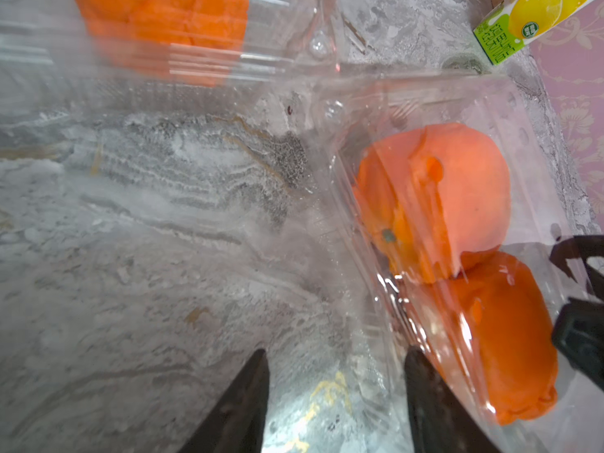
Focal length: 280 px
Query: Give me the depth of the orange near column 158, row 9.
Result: 9.5 cm
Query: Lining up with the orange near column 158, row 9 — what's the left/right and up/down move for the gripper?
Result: 6.2 cm to the left and 10.1 cm up
